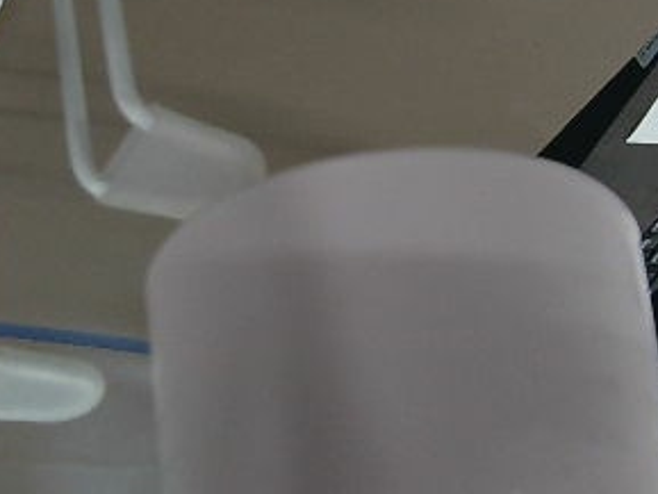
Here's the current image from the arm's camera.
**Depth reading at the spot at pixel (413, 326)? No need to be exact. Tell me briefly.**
I'd estimate 118 mm.

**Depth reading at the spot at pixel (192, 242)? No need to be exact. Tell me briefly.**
Estimated at 133 mm.

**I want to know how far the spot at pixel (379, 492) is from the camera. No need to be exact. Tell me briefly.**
Its depth is about 114 mm.

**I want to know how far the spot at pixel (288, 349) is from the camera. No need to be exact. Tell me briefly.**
120 mm or so.

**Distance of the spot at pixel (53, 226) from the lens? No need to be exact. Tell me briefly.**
It's roughly 415 mm from the lens.

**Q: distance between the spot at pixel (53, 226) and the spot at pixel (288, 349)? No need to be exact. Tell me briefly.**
It's about 313 mm.

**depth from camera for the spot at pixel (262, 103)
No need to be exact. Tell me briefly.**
Estimated at 388 mm.

